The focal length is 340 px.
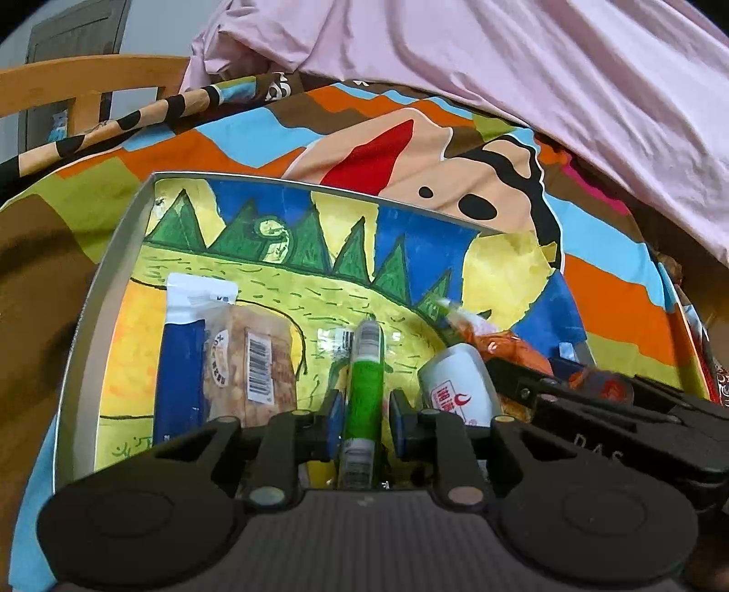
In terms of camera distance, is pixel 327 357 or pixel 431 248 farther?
pixel 431 248

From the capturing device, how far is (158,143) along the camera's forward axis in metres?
0.212

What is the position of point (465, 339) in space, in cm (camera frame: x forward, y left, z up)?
(19.6, -5.9, -1.4)

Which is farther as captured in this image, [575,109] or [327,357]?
[575,109]

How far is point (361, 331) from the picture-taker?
187mm

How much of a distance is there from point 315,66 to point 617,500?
0.661 metres

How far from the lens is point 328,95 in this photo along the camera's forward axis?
0.363 meters

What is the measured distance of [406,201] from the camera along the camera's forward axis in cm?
28.1

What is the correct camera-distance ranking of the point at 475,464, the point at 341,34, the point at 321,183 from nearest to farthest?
the point at 475,464 → the point at 321,183 → the point at 341,34

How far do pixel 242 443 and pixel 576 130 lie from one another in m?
0.559

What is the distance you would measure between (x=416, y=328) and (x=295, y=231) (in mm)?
109

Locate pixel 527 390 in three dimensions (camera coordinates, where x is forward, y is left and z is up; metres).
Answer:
(0.140, -0.073, -0.034)

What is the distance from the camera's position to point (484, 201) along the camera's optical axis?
0.315 meters

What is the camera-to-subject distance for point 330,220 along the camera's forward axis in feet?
0.796

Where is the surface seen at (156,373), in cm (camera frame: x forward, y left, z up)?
(14.9, 10.9, -3.0)

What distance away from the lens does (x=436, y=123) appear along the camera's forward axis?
1.132 ft

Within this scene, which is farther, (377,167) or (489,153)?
(489,153)

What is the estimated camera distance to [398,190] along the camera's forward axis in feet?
0.934

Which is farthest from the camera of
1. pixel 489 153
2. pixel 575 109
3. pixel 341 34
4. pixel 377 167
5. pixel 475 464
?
pixel 341 34

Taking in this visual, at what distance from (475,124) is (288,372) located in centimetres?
38.7

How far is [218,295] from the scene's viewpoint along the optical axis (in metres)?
0.184

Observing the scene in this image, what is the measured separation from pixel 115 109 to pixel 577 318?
61.5cm

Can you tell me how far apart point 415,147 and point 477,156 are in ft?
0.235
